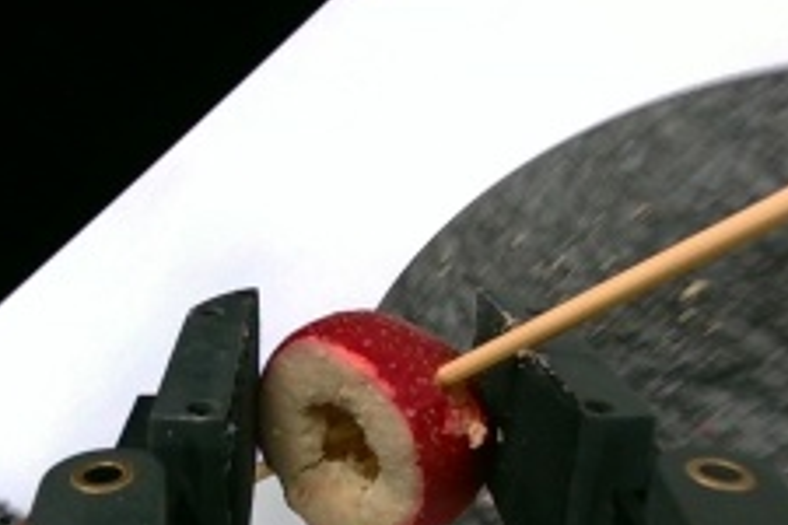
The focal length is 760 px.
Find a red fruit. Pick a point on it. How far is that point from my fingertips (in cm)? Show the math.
Where the fingertips would meet: pixel (370, 358), depth ≈ 11.2 cm
Red fruit: pixel (372, 428), depth ≈ 8.7 cm
Ahead = object depth − fingertip depth = 8.7 − 11.2 = -2.5 cm
Right of the fingertips ≈ -0.2 cm
Down from the fingertips ≈ 0.6 cm
Straight-line distance = √(ahead² + right² + down²) = √((-2.5)² + (-0.2)² + 0.6²) = 2.6 cm
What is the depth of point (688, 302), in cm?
20.1
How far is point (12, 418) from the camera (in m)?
0.393
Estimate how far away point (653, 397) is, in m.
0.189
